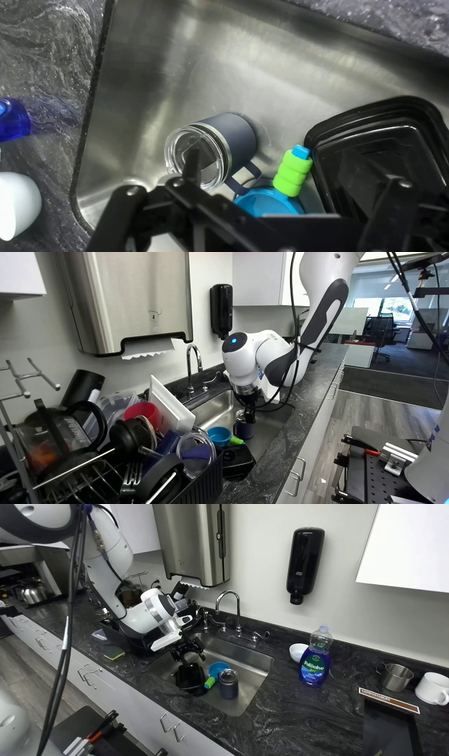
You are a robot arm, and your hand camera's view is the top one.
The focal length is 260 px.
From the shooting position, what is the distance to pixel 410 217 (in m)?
0.087

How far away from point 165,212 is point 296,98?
0.865ft

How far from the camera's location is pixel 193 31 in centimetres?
40.4

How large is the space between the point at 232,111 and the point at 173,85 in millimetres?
127

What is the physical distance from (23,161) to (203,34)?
417 mm

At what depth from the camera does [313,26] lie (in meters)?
0.303

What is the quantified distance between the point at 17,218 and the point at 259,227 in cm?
51.2

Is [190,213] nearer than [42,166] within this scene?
Yes

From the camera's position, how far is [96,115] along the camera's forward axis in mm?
393

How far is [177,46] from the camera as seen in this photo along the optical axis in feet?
1.387

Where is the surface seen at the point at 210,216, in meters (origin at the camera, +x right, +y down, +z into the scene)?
(-0.005, 0.030, 0.087)

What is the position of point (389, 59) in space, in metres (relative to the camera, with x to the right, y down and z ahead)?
(0.182, -0.075, 0.285)

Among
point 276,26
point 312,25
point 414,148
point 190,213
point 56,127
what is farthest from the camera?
point 56,127

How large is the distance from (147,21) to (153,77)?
0.309 feet

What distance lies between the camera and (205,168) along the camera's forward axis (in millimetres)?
328

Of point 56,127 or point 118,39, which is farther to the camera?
point 56,127

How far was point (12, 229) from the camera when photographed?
17.04 inches

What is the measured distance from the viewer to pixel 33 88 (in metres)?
0.431

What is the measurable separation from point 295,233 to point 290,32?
29.4 centimetres

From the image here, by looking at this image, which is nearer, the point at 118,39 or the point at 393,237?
the point at 393,237

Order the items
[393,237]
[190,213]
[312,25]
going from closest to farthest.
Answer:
[393,237] < [190,213] < [312,25]

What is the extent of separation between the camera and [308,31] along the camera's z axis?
0.317 m

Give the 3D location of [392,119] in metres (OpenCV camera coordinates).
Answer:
(0.178, -0.008, 0.273)
